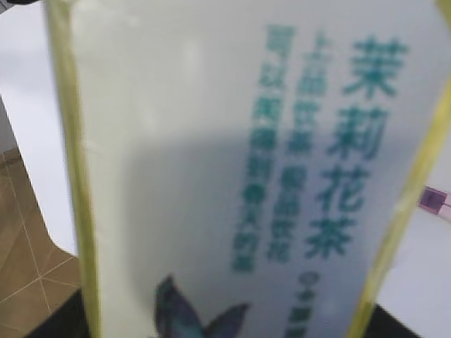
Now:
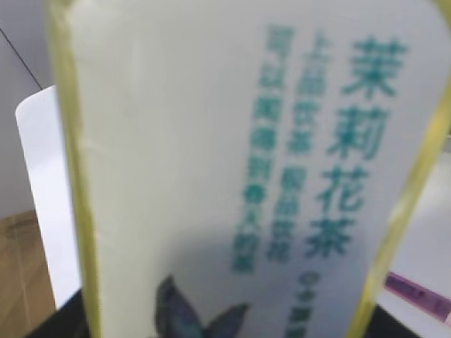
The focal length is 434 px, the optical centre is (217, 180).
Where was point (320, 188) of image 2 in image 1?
moved
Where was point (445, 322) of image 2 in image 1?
[438, 214]
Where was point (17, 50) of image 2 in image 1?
out of view
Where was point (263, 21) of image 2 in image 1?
moved
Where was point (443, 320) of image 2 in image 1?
[436, 213]
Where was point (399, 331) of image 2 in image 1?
on the gripper
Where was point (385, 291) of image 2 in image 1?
hidden
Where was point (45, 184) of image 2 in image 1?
[21, 111]
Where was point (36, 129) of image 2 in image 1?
[5, 54]
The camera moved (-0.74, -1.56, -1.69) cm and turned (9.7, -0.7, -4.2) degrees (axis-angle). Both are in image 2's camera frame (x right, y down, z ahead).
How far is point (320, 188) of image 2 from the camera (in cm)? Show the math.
In image 1: it moved, so can't triangulate
Depth by eye ≈ 5.2 cm
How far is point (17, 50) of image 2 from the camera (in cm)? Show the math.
In image 1: out of view, so can't triangulate
Depth by eye ≈ 103.7 cm
